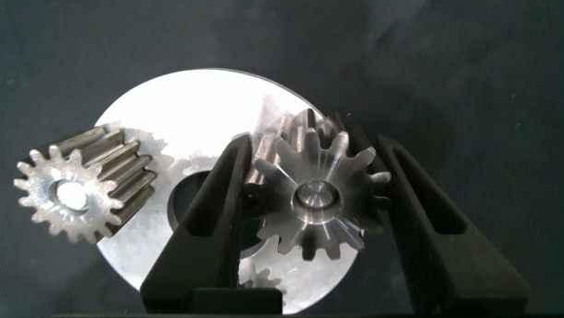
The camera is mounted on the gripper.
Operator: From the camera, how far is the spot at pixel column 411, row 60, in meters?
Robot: 0.116 meters
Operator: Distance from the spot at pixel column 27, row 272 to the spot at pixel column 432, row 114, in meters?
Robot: 0.231 meters
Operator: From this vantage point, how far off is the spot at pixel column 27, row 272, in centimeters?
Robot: 17.3 centimeters
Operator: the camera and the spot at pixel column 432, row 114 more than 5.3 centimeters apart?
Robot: yep
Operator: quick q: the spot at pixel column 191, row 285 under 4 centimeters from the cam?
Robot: nope
